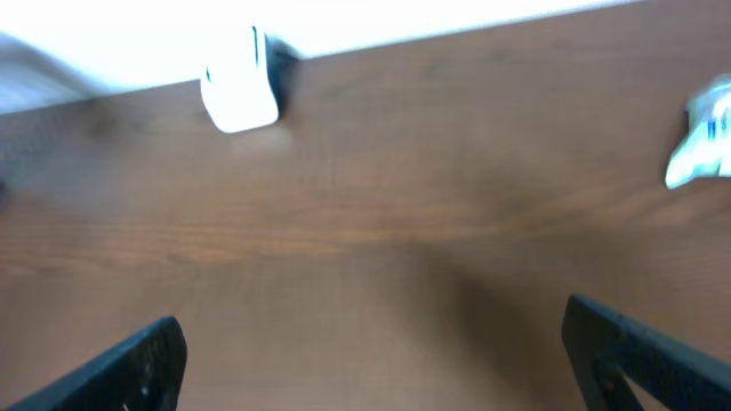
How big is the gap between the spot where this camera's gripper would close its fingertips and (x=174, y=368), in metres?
0.044

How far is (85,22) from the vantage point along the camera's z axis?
1.801 ft

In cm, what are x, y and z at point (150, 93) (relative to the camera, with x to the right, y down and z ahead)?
(-35.7, -18.7, 62.0)

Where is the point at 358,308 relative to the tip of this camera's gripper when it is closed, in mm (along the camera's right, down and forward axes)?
(-3, 54, 220)

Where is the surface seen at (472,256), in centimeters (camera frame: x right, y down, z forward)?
(9.6, 4.6, 32.2)

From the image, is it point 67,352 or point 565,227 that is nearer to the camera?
point 565,227

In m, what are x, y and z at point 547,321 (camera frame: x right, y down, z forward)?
(0.140, 0.088, 0.277)

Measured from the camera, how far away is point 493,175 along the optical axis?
36.9cm

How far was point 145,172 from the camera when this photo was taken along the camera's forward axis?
19.30 inches

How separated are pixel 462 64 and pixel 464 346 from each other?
1.189 ft

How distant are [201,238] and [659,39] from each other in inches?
22.85

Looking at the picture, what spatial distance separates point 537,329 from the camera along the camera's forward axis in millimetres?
275

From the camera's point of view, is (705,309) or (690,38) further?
(690,38)

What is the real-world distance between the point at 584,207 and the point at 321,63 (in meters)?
0.410

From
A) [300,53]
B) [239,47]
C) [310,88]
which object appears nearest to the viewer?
[239,47]

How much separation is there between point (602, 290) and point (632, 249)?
47 millimetres

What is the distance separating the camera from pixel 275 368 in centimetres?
30.0

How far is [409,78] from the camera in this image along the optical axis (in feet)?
1.614

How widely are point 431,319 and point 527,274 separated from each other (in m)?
0.087

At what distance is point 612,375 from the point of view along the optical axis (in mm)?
73

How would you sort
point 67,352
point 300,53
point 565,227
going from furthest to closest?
1. point 300,53
2. point 67,352
3. point 565,227

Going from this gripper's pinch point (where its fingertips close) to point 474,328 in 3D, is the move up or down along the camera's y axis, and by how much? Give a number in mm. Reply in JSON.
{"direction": "down", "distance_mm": 61}

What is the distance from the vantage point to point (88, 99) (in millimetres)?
655

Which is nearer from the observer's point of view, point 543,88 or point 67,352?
point 67,352

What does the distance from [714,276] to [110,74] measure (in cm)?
81.7

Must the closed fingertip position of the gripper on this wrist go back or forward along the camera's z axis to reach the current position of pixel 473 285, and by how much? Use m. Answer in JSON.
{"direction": "forward", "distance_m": 0.211}

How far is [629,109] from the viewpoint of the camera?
38.4cm
